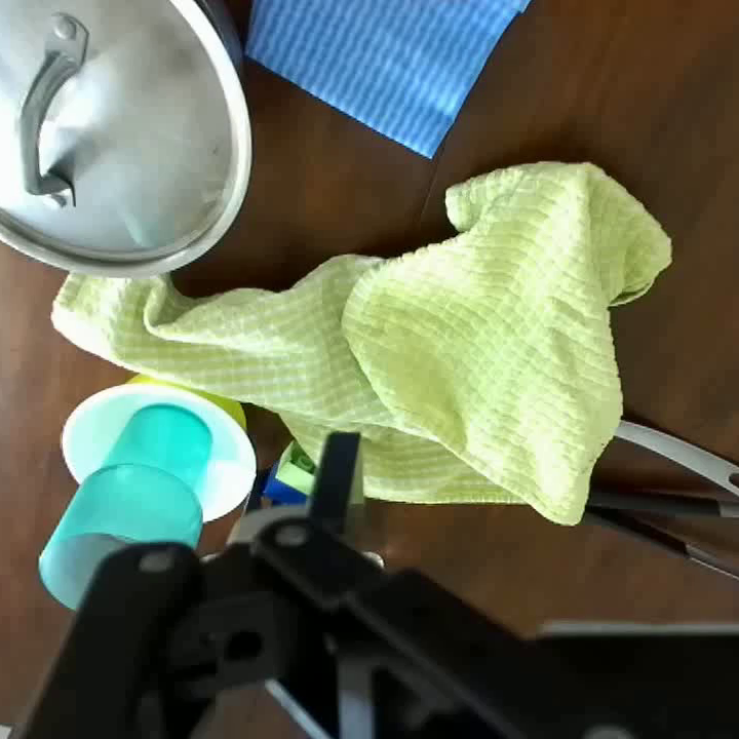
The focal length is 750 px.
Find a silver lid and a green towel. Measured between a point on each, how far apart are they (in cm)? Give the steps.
Silver lid: at (67, 106), depth: about 39.7 cm
Green towel: at (432, 350), depth: about 52.3 cm
Gap across the image: about 23.0 cm
Depth gap = 52.3 - 39.7 = 12.6 cm
Straight-line distance = sqrt(gap across the image^2 + depth gap^2) = sqrt(23.0^2 + 12.6^2) = 26.2 cm
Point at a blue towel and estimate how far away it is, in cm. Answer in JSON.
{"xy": [386, 57], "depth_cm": 44.8}
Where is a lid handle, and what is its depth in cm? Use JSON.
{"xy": [67, 37], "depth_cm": 36.3}
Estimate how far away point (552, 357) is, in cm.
48.2
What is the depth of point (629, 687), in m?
0.09
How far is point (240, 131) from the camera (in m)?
0.40
